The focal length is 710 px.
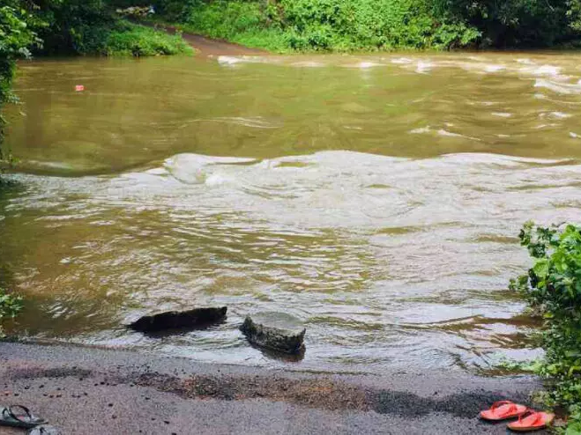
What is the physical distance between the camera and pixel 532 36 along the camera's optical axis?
102 ft

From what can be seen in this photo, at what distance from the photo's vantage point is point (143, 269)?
715 cm

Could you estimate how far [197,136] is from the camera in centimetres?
1322

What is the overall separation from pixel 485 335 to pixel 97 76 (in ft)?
54.3

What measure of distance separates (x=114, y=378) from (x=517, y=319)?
11.6 feet

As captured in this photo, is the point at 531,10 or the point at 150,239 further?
the point at 531,10

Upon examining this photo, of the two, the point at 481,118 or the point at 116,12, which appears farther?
the point at 116,12

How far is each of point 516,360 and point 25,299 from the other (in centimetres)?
414

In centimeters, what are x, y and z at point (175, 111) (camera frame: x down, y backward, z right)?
(-229, -1535, -247)

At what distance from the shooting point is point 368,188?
405 inches

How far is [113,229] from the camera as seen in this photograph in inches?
328

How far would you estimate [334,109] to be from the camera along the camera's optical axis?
1595 centimetres

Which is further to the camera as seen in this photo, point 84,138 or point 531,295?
point 84,138

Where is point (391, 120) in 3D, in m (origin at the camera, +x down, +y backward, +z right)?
(-2.03, -14.92, 2.09)

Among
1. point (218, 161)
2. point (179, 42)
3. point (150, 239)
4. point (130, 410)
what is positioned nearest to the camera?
point (130, 410)

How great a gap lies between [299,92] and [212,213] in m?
9.74

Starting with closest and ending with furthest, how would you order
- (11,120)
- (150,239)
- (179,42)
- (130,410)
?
(130,410) < (150,239) < (11,120) < (179,42)

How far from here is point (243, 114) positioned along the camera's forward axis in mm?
15188

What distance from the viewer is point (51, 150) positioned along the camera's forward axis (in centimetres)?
1191

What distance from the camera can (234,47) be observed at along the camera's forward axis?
29.1m

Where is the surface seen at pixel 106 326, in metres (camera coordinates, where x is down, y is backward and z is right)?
(0.90, -5.89, -1.53)

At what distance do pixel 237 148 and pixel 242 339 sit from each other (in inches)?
279

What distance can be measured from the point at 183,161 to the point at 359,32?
20532 millimetres
